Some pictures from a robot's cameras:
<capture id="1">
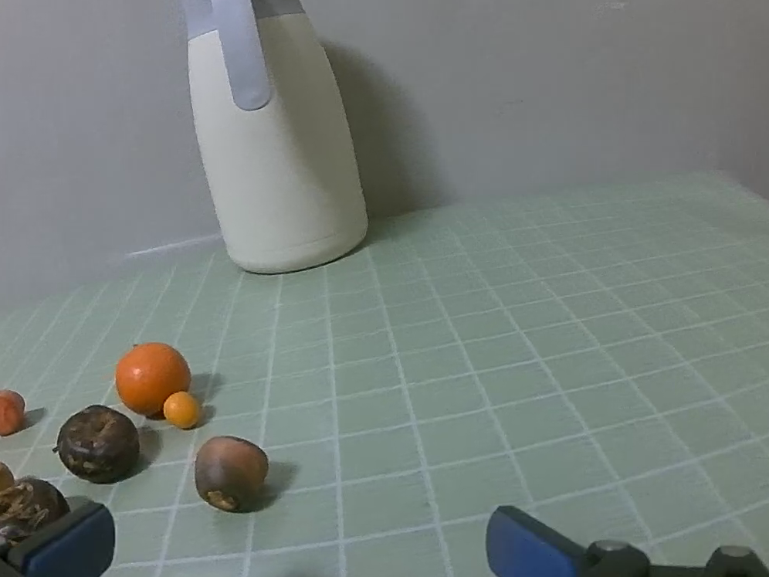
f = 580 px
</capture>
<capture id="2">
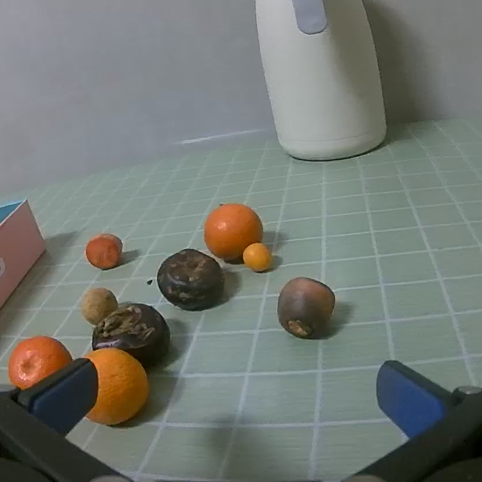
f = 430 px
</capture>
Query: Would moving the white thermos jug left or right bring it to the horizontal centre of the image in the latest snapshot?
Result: Left
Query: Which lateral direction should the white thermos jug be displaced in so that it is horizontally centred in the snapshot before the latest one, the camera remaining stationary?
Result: Right
